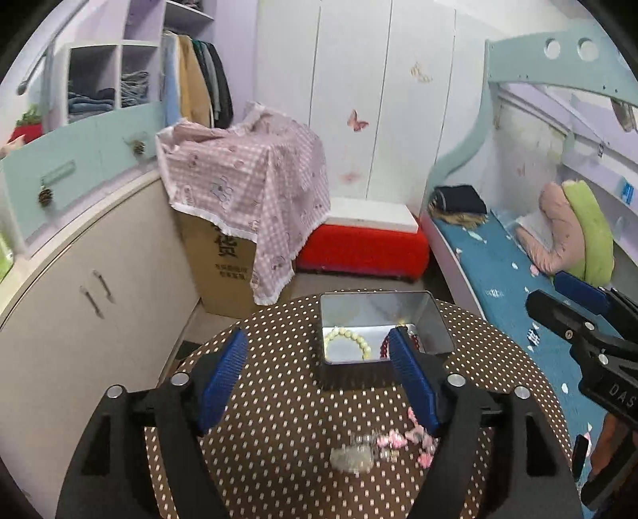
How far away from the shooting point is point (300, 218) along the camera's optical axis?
3.628 ft

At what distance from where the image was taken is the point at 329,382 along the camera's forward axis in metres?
0.240

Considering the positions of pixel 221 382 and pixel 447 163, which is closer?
pixel 221 382

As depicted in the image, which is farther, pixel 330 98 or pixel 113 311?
pixel 330 98

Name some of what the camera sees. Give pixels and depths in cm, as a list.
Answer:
- round polka-dot table (279, 359): 28.6 cm
- pink checked cloth (247, 175): 72.3 cm

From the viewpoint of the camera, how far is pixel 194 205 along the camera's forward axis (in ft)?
2.651

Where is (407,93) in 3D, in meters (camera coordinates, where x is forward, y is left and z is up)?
(1.104, -0.507, 1.008)

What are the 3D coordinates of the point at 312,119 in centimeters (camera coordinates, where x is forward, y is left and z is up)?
(125.9, 4.8, 86.9)

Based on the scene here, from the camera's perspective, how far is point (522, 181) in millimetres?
1255

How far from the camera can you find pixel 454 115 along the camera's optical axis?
1125 millimetres

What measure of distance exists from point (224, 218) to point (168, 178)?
29.3 cm

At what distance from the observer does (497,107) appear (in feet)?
3.297

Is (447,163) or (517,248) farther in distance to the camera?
(447,163)

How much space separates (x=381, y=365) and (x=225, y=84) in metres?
1.463

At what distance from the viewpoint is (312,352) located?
0.298 m

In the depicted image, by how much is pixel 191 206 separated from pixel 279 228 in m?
0.353

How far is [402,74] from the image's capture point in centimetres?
103.3

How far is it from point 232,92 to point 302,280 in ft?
3.990
